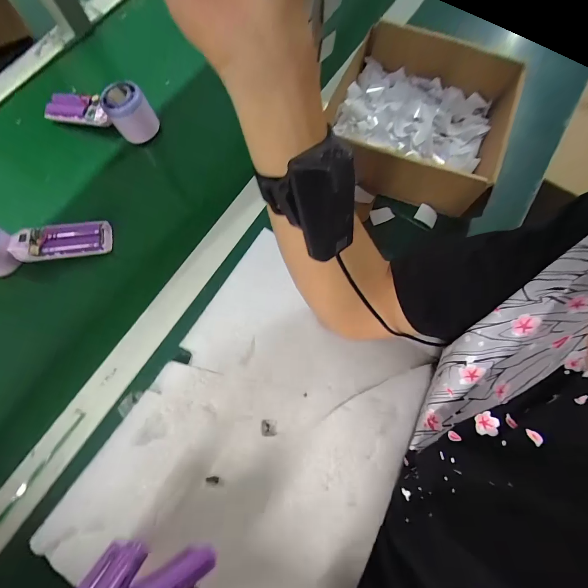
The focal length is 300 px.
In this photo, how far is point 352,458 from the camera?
299 mm

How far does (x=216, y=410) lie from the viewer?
1.076 ft

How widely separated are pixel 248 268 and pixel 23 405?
0.437 m

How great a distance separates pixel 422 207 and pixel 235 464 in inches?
14.81

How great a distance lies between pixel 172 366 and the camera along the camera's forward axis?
34.0 centimetres

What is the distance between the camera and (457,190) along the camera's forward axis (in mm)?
357

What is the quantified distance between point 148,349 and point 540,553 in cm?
36.7

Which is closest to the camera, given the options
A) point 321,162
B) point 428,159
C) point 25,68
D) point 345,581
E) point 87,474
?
point 321,162

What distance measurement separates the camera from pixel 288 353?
1.113 feet

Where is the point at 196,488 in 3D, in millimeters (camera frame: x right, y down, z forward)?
(-99, 197, 305)

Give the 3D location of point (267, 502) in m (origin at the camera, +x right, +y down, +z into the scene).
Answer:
(-0.026, 0.207, 0.299)

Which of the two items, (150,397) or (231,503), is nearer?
(231,503)

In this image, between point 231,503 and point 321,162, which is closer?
point 321,162

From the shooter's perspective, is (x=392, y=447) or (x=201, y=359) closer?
(x=392, y=447)

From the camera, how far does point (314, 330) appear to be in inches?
13.30

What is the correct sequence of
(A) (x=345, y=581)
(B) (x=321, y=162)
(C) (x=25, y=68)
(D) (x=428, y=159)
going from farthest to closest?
(C) (x=25, y=68)
(D) (x=428, y=159)
(A) (x=345, y=581)
(B) (x=321, y=162)

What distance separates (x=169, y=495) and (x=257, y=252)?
0.266 meters

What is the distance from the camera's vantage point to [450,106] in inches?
16.99

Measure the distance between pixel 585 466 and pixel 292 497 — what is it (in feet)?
0.782

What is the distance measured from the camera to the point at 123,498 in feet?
0.991

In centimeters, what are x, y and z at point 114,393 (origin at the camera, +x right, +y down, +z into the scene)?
(-20.4, 11.3, 34.3)

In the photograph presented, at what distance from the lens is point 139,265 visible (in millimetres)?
483

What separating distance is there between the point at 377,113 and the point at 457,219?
0.178 meters
